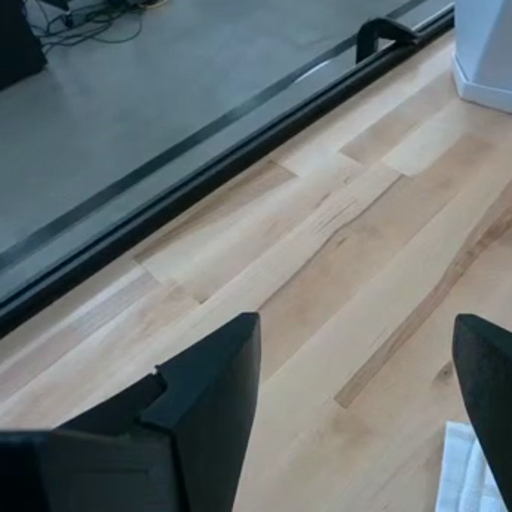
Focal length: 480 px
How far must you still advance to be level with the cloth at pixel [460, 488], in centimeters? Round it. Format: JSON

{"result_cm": 11}

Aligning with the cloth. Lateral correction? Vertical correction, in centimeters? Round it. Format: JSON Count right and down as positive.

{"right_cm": 7, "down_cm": 16}

